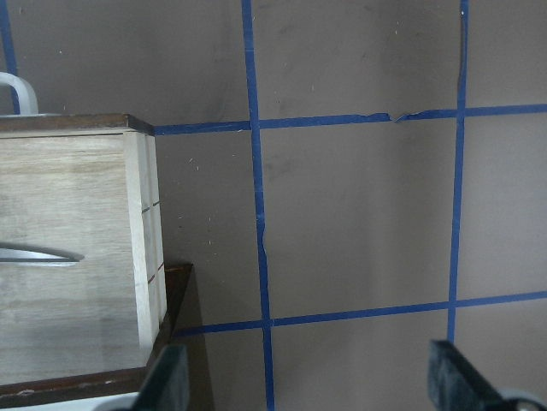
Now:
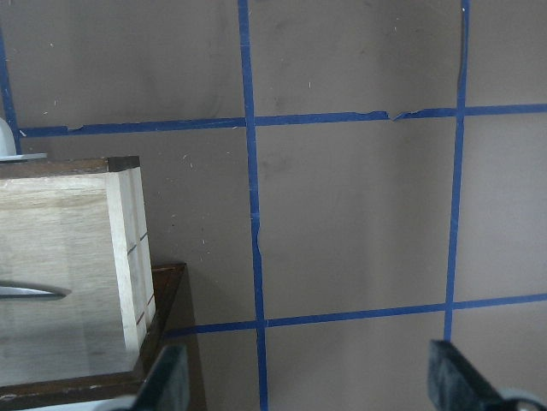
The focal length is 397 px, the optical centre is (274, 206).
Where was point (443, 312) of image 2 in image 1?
[446, 311]
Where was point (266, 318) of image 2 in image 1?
[272, 317]
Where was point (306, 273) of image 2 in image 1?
[311, 273]
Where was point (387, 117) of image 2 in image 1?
[389, 119]
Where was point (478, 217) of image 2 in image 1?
[479, 216]
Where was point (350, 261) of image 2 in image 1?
[354, 261]
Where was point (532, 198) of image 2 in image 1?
[532, 197]
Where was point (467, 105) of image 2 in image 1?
[467, 106]
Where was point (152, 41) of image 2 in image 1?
[159, 47]
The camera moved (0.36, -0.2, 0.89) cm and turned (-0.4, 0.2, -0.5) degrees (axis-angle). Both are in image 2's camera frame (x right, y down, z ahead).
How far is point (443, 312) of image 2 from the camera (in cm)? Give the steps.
In image 1: (446, 311)
Lens distortion: small
Corrected for the turn = (446, 311) rotated by (0.4, -0.2, 0.5) degrees = (443, 309)
Disparity in y = 309 - 312 = -3 px, too small to triangulate
Depth by eye: about 50.3 cm
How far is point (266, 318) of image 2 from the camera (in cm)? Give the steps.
In image 1: (272, 317)
Lens distortion: small
Corrected for the turn = (272, 317) rotated by (0.4, -0.2, 0.5) degrees = (270, 314)
Disparity in x = 270 - 266 = 4 px, too small to triangulate
Depth by eye: about 48.0 cm
